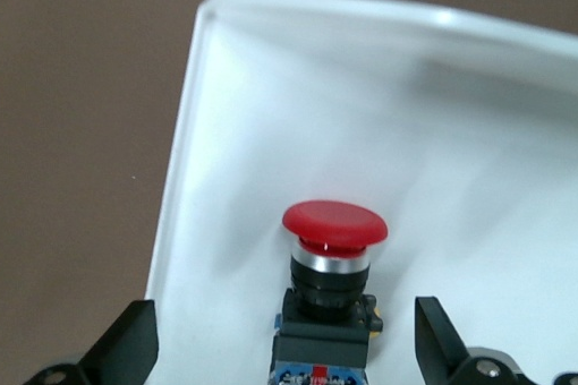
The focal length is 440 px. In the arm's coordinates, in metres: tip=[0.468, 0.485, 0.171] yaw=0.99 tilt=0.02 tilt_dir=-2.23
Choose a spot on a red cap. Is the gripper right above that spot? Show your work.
Red cap: pixel (332, 229)
Going straight down, the gripper lands at: (291, 266)
Error right in the image ~ 0.019 m
Error up in the image ~ 0.020 m
Image right, in the arm's axes = (cos(yaw), sin(yaw)) = (cos(0.99), sin(0.99)) = (0.549, 0.836)
Image up, in the arm's axes = (-sin(yaw), cos(yaw)) = (-0.836, 0.549)
Move = error right * image right + error up * image up = 0.019 * (0.549, 0.836) + 0.020 * (-0.836, 0.549) = (-0.006, 0.027) m
Target = tip + move = (0.468, 0.485) + (-0.006, 0.027) = (0.462, 0.512) m
Distance to move = sqrt((-0.006)**2 + 0.027**2) = 0.028 m
Lined up (within 0.02 m)? 0.028 >= 0.02, so no
